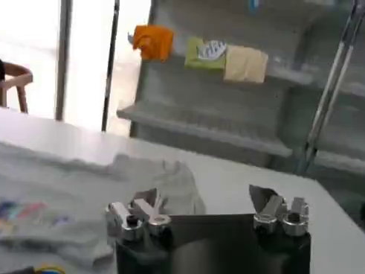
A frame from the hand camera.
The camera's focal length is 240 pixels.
Q: Now find how far the spot at pixel [111, 179] is from the shirt located at [48, 194]. I need it in cm.
A: approx. 10.5 cm
Q: How far away from the viewer does the shirt located at [48, 194] sit in cm?
A: approx. 38.2 cm
Q: Please tell me the depth of the spot at pixel [257, 128] as seen from the camera. I need it in cm.
A: approx. 146.5 cm
